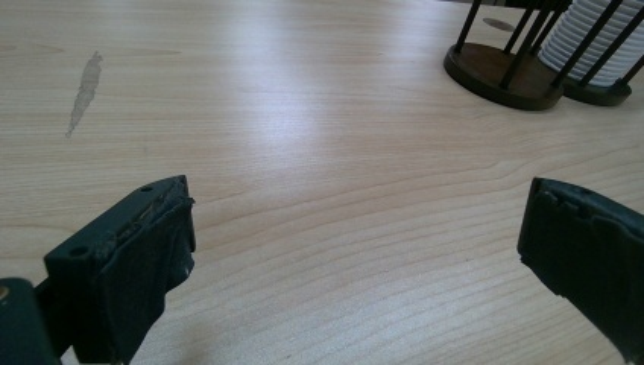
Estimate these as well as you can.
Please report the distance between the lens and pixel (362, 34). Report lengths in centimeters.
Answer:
33.4
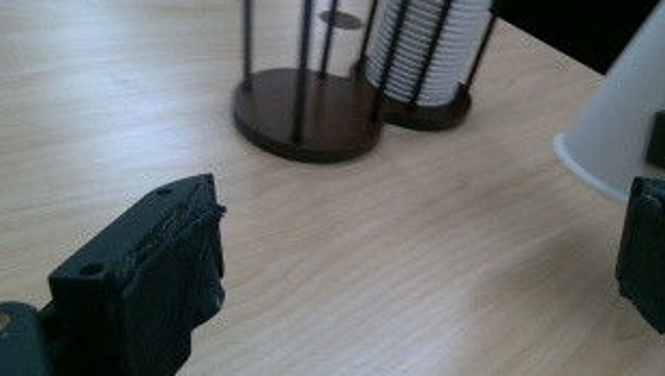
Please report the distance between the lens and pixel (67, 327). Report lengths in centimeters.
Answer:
6.4
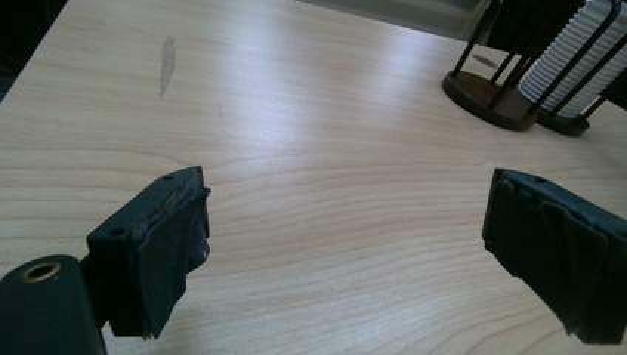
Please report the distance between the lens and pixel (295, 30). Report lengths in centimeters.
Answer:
36.0
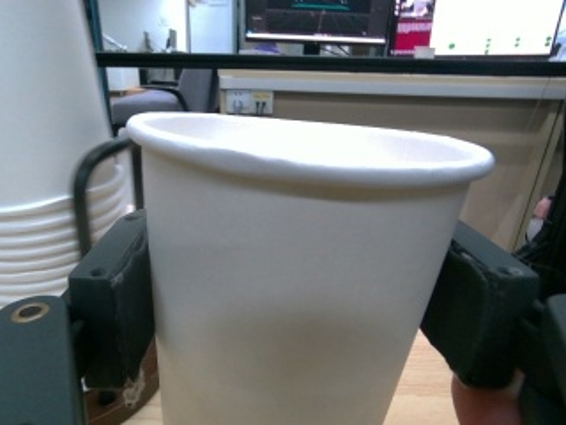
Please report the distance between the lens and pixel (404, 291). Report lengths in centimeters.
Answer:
6.7
